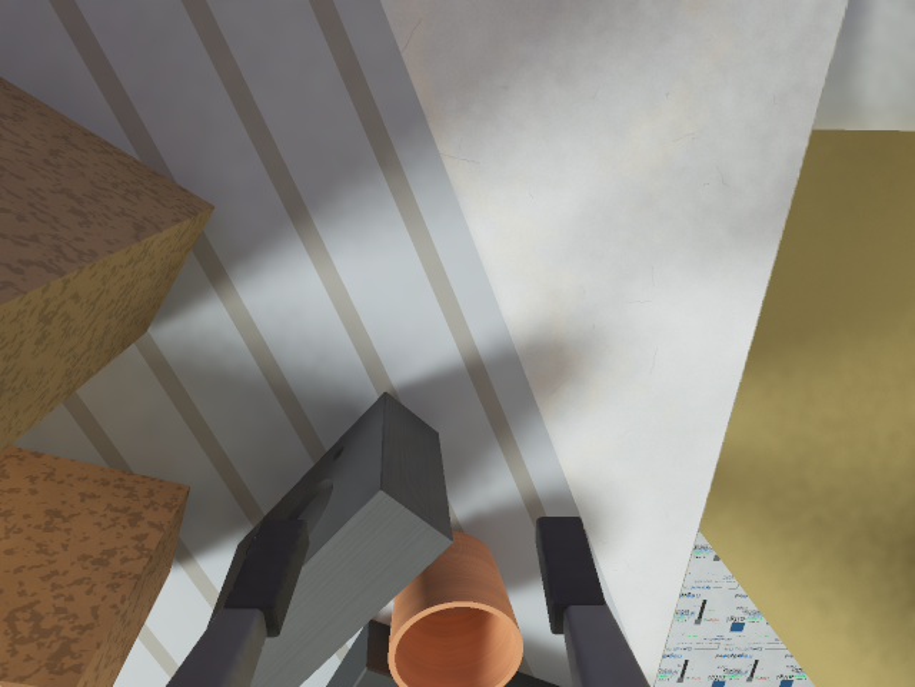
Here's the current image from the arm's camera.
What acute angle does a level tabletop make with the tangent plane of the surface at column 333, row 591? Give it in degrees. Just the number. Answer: 0
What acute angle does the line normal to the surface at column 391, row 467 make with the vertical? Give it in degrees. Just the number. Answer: 90
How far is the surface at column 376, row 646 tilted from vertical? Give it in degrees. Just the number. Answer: 0
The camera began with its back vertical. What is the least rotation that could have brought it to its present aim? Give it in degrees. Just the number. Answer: 69
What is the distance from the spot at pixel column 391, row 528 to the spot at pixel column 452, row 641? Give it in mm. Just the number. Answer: 110
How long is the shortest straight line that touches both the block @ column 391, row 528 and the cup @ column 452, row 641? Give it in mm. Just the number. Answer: 24
